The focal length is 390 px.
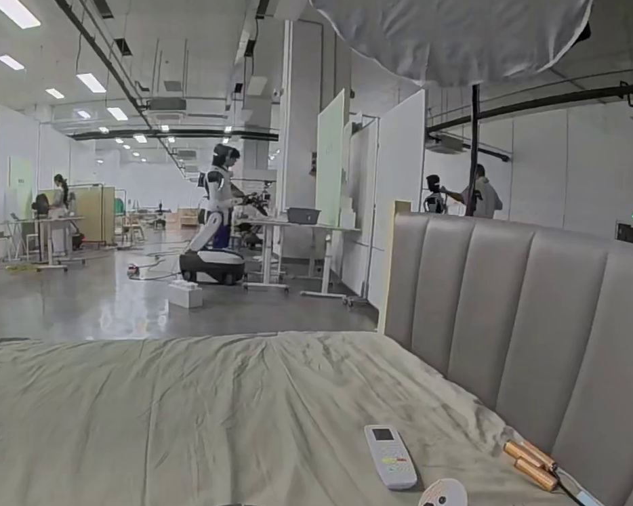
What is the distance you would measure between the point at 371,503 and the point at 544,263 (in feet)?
1.52

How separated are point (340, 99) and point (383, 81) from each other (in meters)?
3.17

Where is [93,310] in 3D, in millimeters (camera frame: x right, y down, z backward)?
(-1886, 427, -2879)

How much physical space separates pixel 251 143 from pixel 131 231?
2708 millimetres

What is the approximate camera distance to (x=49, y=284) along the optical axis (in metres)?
3.80

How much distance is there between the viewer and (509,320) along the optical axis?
2.105ft

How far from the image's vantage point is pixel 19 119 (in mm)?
5596

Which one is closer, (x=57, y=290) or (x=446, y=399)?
(x=446, y=399)

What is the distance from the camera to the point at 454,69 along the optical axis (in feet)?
3.47

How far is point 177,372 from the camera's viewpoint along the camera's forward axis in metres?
0.70

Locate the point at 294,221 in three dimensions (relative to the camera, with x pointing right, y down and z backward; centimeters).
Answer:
(-21.9, -32.9, -397.6)

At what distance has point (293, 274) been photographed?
197.20 inches

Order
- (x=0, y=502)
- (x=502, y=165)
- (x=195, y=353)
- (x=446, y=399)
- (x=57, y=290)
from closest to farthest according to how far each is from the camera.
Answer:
(x=0, y=502), (x=446, y=399), (x=195, y=353), (x=57, y=290), (x=502, y=165)

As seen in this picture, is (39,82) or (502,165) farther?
(502,165)

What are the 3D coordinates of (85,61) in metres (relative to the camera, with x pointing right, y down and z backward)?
(-3.949, -3.814, -5.824)

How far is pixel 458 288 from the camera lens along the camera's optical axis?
0.79m

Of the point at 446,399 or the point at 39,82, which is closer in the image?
the point at 446,399

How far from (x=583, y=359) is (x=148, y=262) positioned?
5.40 meters

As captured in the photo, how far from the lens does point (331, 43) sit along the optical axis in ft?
19.32

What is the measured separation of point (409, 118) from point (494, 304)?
245.3 cm

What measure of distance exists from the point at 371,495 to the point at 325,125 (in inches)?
175.13

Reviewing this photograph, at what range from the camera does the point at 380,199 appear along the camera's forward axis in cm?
339.3

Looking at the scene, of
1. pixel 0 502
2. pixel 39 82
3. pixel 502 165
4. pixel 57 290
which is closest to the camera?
pixel 0 502
